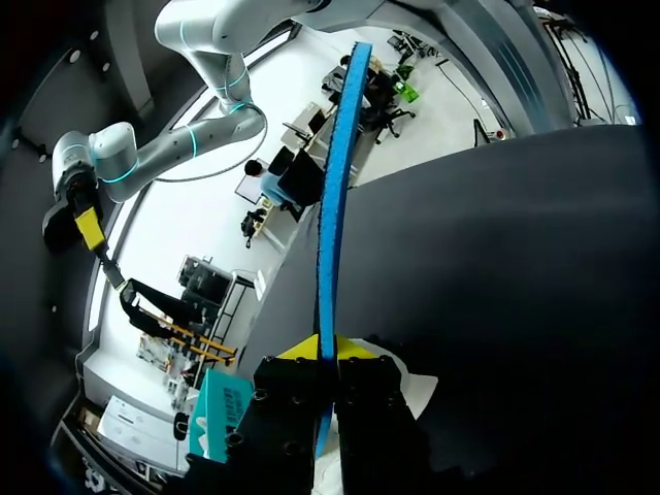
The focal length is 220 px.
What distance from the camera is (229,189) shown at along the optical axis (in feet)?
8.915

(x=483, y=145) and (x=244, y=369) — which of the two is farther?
(x=244, y=369)

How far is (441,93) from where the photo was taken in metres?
1.888

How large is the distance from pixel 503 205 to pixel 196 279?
8.887ft

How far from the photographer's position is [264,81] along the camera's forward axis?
9.011ft

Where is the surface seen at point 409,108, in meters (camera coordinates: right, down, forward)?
(1.146, -2.021, 2.416)

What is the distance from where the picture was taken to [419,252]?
291 millimetres

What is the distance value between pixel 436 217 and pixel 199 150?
0.574m

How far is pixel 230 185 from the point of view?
2.720 meters

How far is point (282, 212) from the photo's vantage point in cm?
249.7

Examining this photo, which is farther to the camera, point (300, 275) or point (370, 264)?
point (300, 275)

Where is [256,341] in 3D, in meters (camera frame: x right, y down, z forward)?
(-0.243, 0.300, 0.665)

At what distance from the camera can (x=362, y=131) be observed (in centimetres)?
363.2

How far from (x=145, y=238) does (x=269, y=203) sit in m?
1.870

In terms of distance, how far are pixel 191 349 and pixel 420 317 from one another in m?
2.767

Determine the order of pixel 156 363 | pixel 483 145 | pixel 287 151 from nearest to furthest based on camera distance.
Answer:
pixel 483 145, pixel 287 151, pixel 156 363

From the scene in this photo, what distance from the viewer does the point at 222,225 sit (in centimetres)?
270.1

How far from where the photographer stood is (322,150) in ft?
9.573

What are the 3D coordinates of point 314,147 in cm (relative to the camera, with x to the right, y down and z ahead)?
(-20.1, -148.4, 283.4)

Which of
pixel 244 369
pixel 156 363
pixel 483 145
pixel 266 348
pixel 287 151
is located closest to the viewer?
pixel 483 145

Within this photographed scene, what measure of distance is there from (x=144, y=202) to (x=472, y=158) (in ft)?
11.223

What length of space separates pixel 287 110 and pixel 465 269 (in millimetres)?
3706

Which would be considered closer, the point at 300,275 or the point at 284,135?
the point at 300,275
